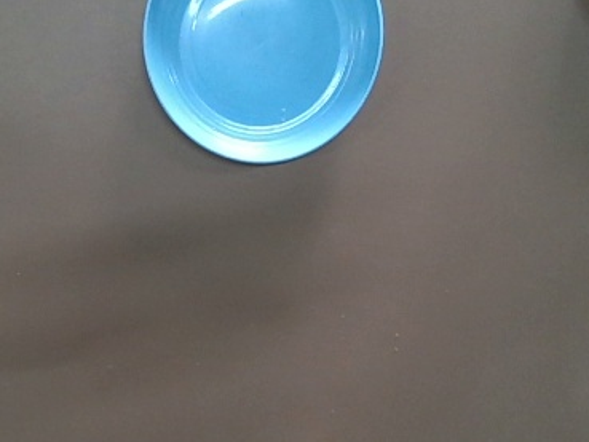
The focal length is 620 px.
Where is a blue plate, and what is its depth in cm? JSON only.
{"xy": [262, 23], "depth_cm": 51.9}
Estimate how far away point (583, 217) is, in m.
0.60
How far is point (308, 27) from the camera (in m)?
0.52
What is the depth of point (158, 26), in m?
0.50
